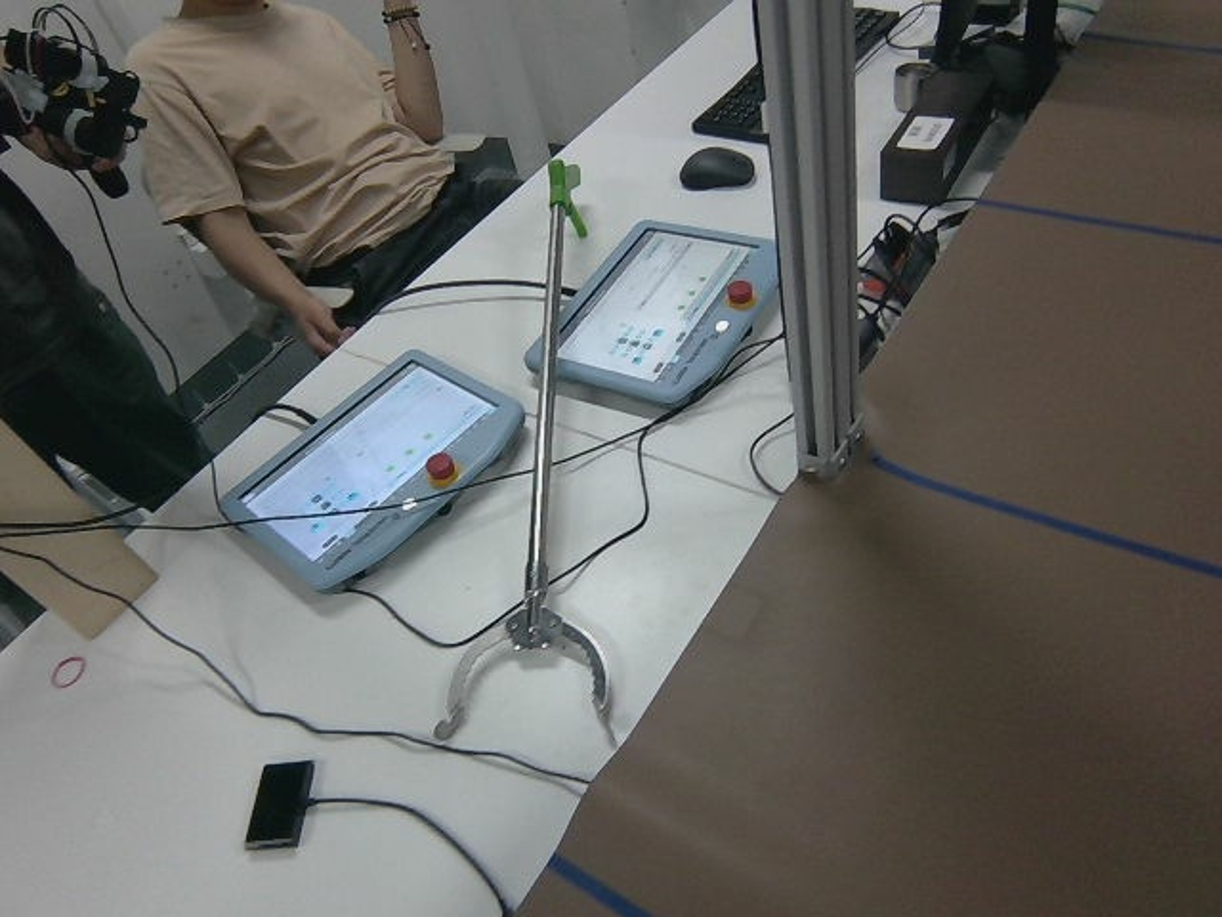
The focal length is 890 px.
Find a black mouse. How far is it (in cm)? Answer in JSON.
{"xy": [715, 167], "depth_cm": 124.2}
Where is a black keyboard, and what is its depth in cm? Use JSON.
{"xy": [736, 119], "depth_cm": 134.0}
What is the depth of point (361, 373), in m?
1.152
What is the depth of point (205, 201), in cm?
156.6
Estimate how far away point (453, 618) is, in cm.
85.7
